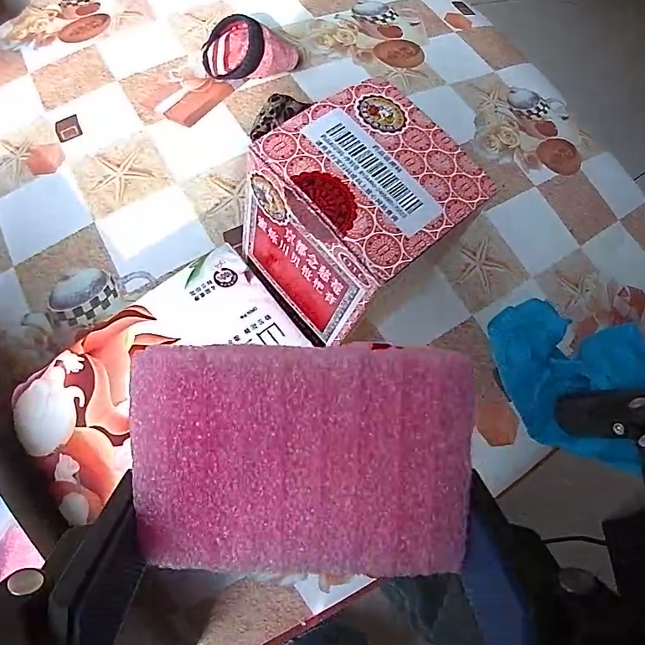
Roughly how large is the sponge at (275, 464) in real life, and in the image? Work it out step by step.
True size: about 6.7 cm
Edges: (132, 464), (471, 464)
Apparent size = 471 - 132 = 339 px
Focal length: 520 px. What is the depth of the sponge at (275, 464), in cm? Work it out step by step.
Distance from the camera = focal length * true size / apparent size = 520 * 6.7 / 339 = 10.3 cm
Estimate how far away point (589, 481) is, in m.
0.92
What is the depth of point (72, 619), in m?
0.07
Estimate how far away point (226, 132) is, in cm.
36.7
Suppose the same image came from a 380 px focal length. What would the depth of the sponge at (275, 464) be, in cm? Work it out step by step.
Distance from the camera = focal length * true size / apparent size = 380 * 6.7 / 339 = 7.5 cm
